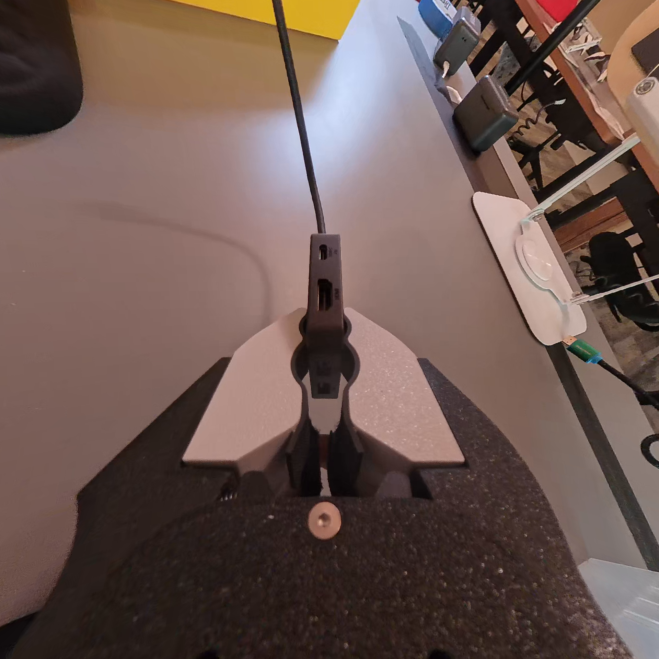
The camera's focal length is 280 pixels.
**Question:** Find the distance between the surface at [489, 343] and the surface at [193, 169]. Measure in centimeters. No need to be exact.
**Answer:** approximately 31 centimeters

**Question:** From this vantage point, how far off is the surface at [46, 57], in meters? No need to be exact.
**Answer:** approximately 0.16 meters

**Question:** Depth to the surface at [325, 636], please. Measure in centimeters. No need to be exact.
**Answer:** approximately 4 centimeters

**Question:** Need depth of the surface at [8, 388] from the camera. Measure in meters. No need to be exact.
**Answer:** approximately 0.12 meters

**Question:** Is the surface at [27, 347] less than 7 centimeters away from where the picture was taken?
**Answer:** no

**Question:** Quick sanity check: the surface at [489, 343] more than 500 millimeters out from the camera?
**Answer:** no

